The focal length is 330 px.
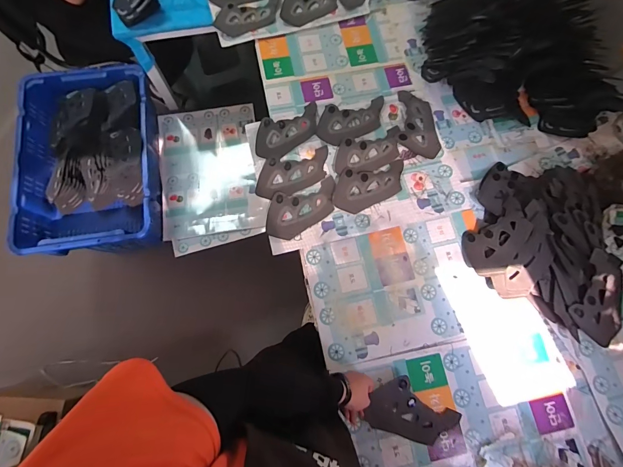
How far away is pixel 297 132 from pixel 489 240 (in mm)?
594

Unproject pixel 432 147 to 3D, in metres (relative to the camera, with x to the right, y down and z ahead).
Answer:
(0.347, -0.247, 0.944)

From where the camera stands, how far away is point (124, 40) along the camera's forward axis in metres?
1.037

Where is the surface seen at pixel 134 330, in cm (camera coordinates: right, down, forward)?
(-99.0, 54.6, 184.9)

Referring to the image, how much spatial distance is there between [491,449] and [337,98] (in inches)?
39.11

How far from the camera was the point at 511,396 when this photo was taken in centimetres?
82.4

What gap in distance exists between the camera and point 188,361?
191.5cm

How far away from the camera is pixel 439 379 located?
0.803 m

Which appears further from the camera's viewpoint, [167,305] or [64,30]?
[167,305]

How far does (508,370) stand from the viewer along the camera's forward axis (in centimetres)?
84.0

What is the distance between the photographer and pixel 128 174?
44.38 inches

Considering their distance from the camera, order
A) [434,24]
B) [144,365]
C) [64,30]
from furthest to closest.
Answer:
[64,30] > [434,24] > [144,365]

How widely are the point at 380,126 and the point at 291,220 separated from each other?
38.7cm

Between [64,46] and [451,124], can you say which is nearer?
[451,124]

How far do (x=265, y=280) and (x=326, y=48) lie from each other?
1.332 metres

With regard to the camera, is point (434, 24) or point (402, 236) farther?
point (434, 24)

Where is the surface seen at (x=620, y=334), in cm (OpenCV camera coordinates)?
(82.1, 27.0, 87.8)

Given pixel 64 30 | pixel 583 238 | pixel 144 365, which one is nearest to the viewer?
pixel 144 365

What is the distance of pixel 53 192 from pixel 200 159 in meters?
0.540

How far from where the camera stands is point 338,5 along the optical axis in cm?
107.4

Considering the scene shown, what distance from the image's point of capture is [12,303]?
1.509 meters

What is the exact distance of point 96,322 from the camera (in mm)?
1759

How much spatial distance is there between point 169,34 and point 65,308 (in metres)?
1.422
